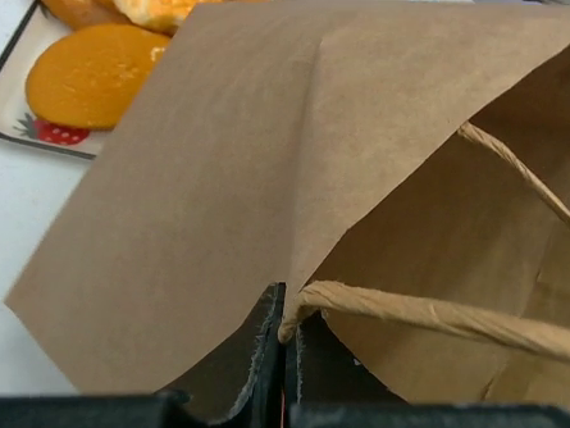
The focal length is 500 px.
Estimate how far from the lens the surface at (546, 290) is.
It's 238mm away.
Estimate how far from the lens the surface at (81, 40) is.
It's 460mm away.
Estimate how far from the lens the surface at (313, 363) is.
It's 85mm away.
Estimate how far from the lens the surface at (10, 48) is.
It's 529mm away.
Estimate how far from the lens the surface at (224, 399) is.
It's 69mm away.
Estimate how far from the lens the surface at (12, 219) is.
It's 450mm away.
